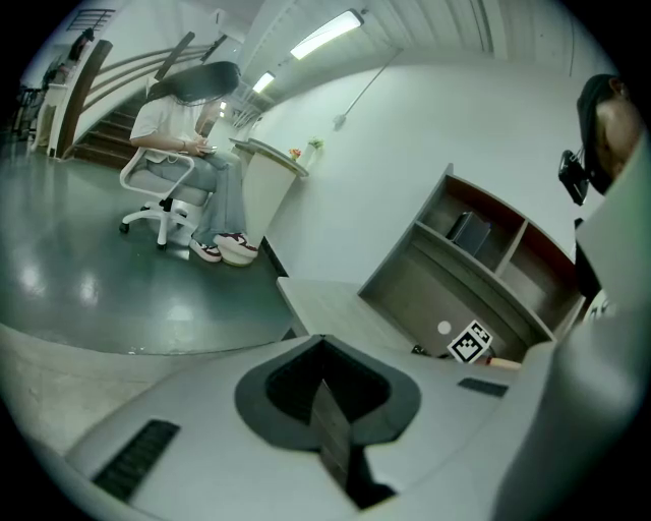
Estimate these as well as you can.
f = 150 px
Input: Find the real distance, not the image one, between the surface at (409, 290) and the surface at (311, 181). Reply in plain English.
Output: The estimated distance from the surface at (311, 181) to the surface at (409, 290) is 39.4 in.
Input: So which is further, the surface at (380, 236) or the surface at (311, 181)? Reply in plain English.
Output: Of the surface at (380, 236) and the surface at (311, 181), the one farther from the camera is the surface at (311, 181).
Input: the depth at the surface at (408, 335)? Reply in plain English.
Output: The surface at (408, 335) is at a depth of 20.4 in.
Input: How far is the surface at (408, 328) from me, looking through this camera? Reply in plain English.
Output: The estimated depth of the surface at (408, 328) from the camera is 21.3 in.
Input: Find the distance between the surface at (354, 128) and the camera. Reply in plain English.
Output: From the look of it, the surface at (354, 128) is 35.7 in from the camera.
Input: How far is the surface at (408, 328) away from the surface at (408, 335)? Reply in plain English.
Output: Straight-line distance, the surface at (408, 328) to the surface at (408, 335): 1.2 in.
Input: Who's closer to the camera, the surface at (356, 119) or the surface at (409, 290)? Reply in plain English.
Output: For the surface at (356, 119) versus the surface at (409, 290), closer to the camera is the surface at (409, 290).
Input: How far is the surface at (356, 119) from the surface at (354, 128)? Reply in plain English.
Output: From the surface at (356, 119) to the surface at (354, 128) it is 4.3 in.
